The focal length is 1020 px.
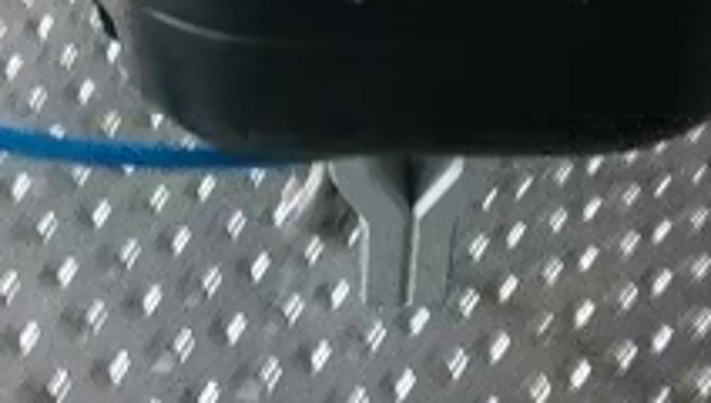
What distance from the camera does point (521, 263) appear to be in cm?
26.3

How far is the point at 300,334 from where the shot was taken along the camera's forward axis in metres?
0.23

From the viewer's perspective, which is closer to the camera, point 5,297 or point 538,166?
point 5,297

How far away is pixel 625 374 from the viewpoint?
24.6 cm

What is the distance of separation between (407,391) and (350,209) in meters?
0.05

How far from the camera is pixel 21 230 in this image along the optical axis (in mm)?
232

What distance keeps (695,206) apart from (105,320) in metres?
0.17

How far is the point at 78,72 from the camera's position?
0.895 ft

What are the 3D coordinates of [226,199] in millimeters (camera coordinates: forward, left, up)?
(253, 32, 0)

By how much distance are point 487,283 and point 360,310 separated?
1.41 inches

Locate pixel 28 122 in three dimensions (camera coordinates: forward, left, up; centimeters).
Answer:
(25.6, 8.3, 2.0)

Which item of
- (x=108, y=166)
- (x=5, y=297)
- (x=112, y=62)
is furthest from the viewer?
(x=112, y=62)

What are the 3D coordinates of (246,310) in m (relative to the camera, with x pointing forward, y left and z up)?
(0.232, 0.025, -0.025)

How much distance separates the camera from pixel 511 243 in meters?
0.27

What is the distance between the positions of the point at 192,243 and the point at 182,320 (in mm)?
23

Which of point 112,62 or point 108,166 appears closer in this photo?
point 108,166

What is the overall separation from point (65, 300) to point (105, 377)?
0.02m

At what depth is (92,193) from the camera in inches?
9.63

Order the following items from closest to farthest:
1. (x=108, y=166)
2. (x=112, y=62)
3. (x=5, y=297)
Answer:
(x=5, y=297) → (x=108, y=166) → (x=112, y=62)

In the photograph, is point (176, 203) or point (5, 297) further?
point (176, 203)

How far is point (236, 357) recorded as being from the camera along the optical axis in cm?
22.3

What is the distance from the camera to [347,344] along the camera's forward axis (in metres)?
0.23

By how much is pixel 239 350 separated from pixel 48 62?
0.10 m
